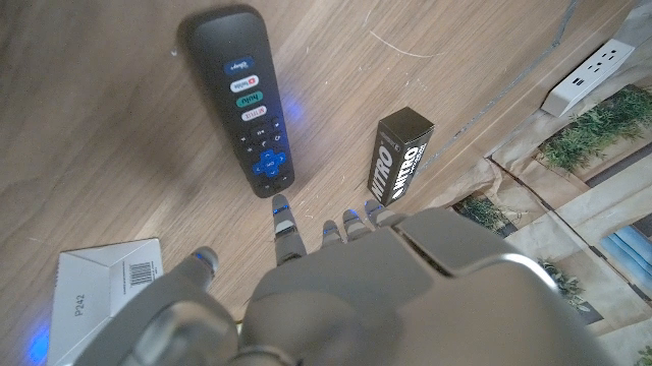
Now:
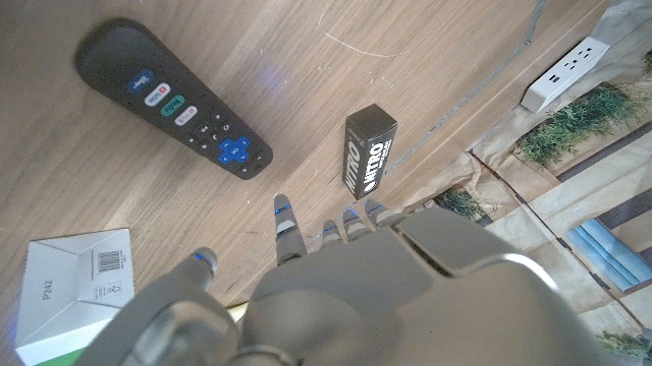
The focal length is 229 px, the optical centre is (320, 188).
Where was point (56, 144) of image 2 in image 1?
[97, 148]
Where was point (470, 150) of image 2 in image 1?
[489, 156]
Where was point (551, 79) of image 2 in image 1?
[575, 82]
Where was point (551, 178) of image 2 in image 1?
[579, 184]
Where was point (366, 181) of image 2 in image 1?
[396, 187]
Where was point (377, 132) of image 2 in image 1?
[413, 135]
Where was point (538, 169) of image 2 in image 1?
[564, 174]
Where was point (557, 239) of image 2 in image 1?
[590, 247]
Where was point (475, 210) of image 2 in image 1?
[497, 218]
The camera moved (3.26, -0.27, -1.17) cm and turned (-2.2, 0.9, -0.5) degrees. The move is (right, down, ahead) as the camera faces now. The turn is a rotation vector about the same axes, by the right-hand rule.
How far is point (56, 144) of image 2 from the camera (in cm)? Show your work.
Same point in image 1: (97, 148)
Lens distortion: small
With the camera's turn undone = (97, 148) rotated by (2.2, -0.9, 0.5) degrees = (89, 136)
Disparity in x = 89 - 56 = 33 px
Pixels from centre = 89 - 320 = -231 px
Depth = (focal length · move right - pixels from centre · move ahead) / disparity = (229 · 3.26 - (-231) · (-1.17)) / 33 = (746.54 - 270.27) / 33 = 476.27 / 33 = 14.4 cm
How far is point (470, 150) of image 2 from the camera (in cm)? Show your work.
Same point in image 1: (489, 156)
Lens distortion: small
With the camera's turn undone = (489, 156) rotated by (2.2, -0.9, 0.5) degrees = (485, 149)
Disparity in x = 485 - 470 = 15 px
Pixels from centre = 485 - 320 = 165 px
Depth = (focal length · move right - pixels from centre · move ahead) / disparity = (229 · 3.26 - 165 · (-1.17)) / 15 = (746.54 - (-193.05)) / 15 = 939.59 / 15 = 62.6 cm
